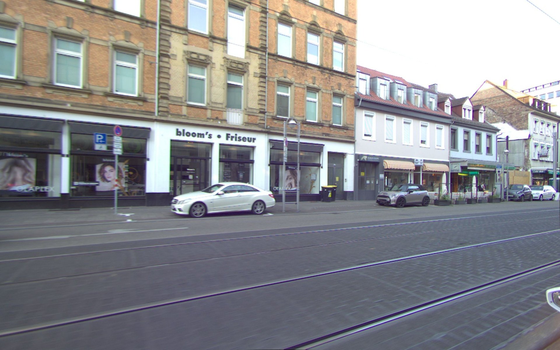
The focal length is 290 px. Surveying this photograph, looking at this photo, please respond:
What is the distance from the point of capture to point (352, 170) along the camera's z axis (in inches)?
848

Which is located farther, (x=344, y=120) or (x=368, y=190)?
(x=368, y=190)

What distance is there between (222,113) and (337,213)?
8317 mm

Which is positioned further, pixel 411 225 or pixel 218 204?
pixel 218 204

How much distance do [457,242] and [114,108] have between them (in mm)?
14691

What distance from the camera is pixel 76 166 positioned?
17810 mm

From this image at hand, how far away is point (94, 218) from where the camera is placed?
10365 millimetres

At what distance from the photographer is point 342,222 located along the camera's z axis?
9451mm

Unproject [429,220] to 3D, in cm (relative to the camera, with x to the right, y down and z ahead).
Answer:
(530, 150, 1030)

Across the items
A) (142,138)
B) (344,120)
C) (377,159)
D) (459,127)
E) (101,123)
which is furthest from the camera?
(459,127)

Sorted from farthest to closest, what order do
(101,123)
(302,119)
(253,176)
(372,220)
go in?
1. (302,119)
2. (253,176)
3. (101,123)
4. (372,220)

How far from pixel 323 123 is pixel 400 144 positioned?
8312 mm

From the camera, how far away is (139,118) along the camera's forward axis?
14269mm

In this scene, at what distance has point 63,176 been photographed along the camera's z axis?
12.7 m

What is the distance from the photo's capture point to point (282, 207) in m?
14.1

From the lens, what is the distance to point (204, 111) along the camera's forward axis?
15708mm

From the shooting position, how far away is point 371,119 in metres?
22.7

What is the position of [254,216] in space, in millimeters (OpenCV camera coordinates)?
(-1138, 1594, 11964)

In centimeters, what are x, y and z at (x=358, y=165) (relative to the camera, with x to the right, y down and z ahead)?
(592, -88, 2229)

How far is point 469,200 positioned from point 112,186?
78.8ft

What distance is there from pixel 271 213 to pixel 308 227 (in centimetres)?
456

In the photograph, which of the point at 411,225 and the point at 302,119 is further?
the point at 302,119

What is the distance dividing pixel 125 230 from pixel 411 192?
16.5 m
